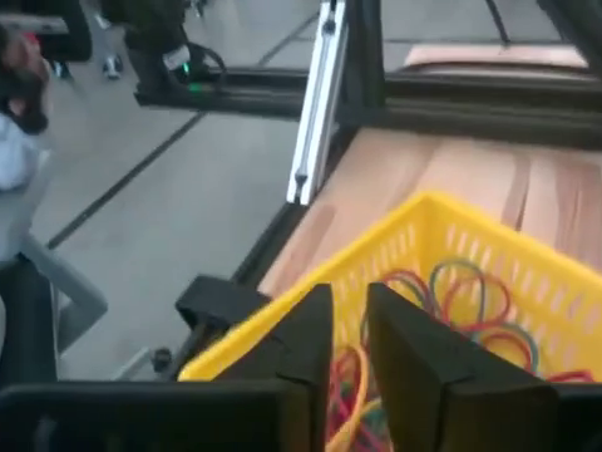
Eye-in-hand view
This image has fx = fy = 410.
Fingers up or down in cam image for the thin slit located at (344, 339): down
end effector approach distance the thin slit located at (344, 339) (metres): 0.076
left/right shift for the bin located at (561, 283) (metres): 0.092 to the right
fingertips to the bin located at (561, 283) along approach axis (metres): 0.053
